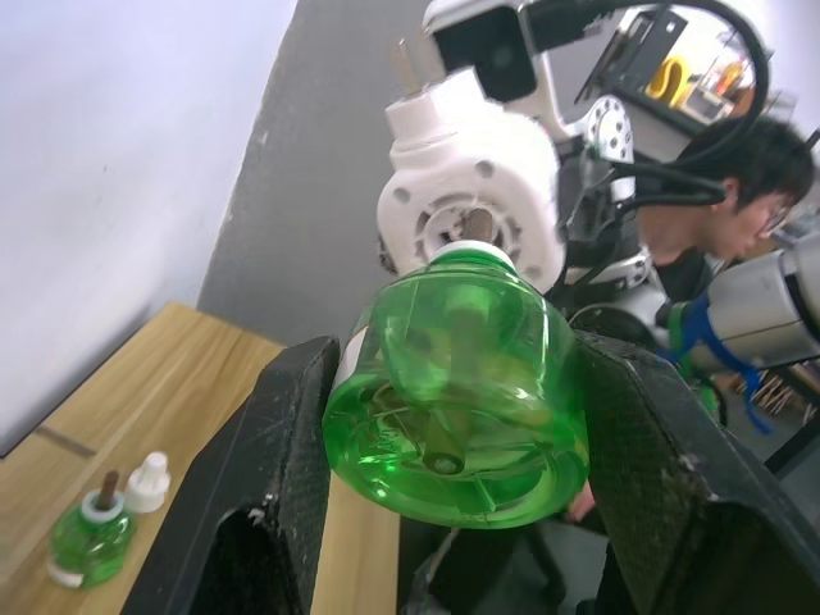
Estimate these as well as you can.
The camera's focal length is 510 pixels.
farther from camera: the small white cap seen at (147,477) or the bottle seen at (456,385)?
The small white cap.
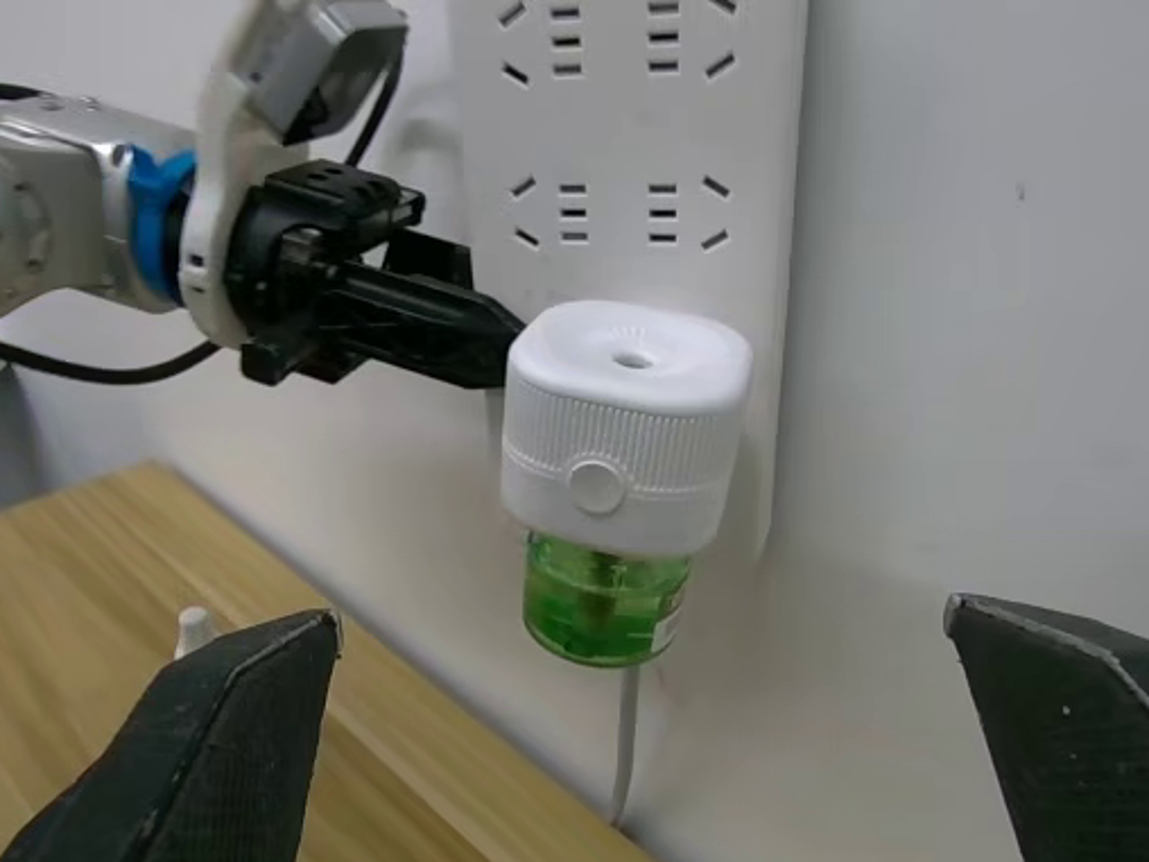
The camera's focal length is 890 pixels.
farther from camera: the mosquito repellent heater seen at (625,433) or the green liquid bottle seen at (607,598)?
The green liquid bottle.
